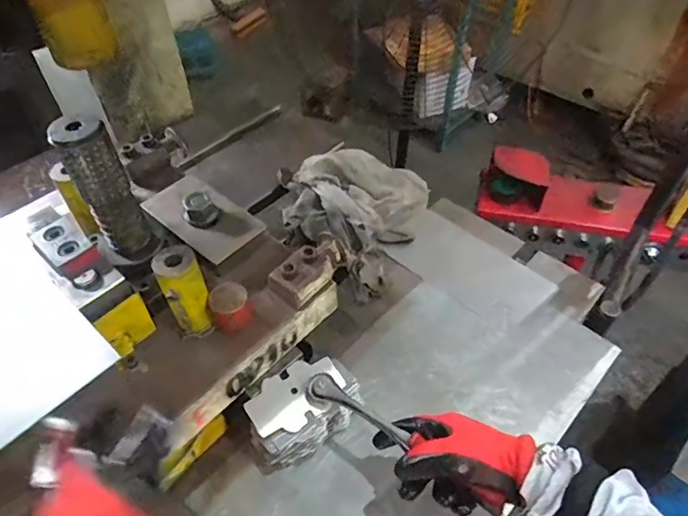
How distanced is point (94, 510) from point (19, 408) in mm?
134

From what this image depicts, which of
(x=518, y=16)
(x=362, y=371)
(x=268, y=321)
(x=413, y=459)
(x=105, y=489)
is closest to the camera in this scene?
(x=105, y=489)

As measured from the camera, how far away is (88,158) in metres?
0.451

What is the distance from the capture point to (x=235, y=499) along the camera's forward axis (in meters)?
0.547

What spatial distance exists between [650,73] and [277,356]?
8.479 ft

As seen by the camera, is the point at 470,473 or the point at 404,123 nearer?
the point at 470,473

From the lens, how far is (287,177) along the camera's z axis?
88.1 centimetres

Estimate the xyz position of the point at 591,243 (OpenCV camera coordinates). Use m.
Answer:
(0.603, -0.036, 1.240)

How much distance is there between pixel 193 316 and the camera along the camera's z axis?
514mm

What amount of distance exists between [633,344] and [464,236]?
150.5 centimetres

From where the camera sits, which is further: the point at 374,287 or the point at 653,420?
the point at 653,420

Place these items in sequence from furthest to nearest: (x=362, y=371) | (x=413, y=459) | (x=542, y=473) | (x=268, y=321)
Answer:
(x=362, y=371) > (x=268, y=321) > (x=413, y=459) > (x=542, y=473)

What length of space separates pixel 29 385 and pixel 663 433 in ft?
6.192

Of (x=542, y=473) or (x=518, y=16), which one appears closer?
(x=542, y=473)

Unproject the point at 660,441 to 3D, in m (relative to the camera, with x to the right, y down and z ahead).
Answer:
(1.054, 0.610, 1.696)

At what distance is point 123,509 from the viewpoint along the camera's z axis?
0.310m

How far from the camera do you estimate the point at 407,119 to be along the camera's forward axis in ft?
8.950

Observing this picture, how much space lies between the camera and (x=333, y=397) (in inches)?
20.86

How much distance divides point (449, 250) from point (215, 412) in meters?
0.436

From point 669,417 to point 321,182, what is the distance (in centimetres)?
152.1

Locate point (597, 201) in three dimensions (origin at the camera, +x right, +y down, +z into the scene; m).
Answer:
(0.603, -0.134, 1.212)

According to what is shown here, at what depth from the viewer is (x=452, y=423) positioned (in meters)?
0.472

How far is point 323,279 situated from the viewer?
55.2cm
